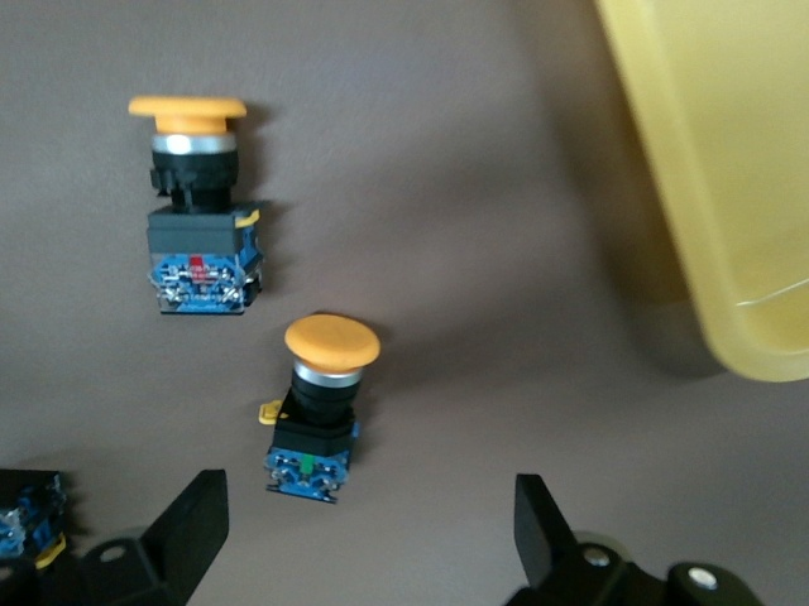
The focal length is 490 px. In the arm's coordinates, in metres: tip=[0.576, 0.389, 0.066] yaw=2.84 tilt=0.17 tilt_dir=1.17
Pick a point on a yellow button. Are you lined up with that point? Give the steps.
Yellow button: at (333, 344)
Where the gripper would land: (385, 388)
Gap right in the picture ≈ -0.019 m
Gap up in the picture ≈ 0.033 m
Picture right, in the arm's axes = (cos(yaw), sin(yaw)) = (cos(2.84), sin(2.84)) = (-0.955, 0.297)
Picture up, in the arm's axes = (-sin(yaw), cos(yaw)) = (-0.297, -0.955)
Move = gap right × picture right + gap up × picture up = -0.019 × (-0.955, 0.297) + 0.033 × (-0.297, -0.955) = (0.008, -0.037) m
New position = tip + move = (0.576, 0.389) + (0.008, -0.037) = (0.584, 0.352) m
Distance to move = √(0.008² + (-0.037)²) = 0.038 m
Lined up (within 0.02 m)? 0.038 ≥ 0.02, so no
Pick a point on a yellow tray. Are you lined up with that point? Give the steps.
Yellow tray: at (714, 70)
Where the gripper would land: (385, 388)
Gap right in the picture ≈ 0.131 m
Gap up in the picture ≈ 0.136 m
Picture right, in the arm's axes = (cos(yaw), sin(yaw)) = (cos(2.84), sin(2.84)) = (-0.955, 0.297)
Picture up, in the arm's axes = (-sin(yaw), cos(yaw)) = (-0.297, -0.955)
Move = gap right × picture right + gap up × picture up = 0.131 × (-0.955, 0.297) + 0.136 × (-0.297, -0.955) = (-0.165, -0.091) m
New position = tip + move = (0.576, 0.389) + (-0.165, -0.091) = (0.411, 0.298) m
Distance to move = √((-0.165)² + (-0.091)²) = 0.188 m
Lined up (within 0.02 m)? 0.188 ≥ 0.02, so no
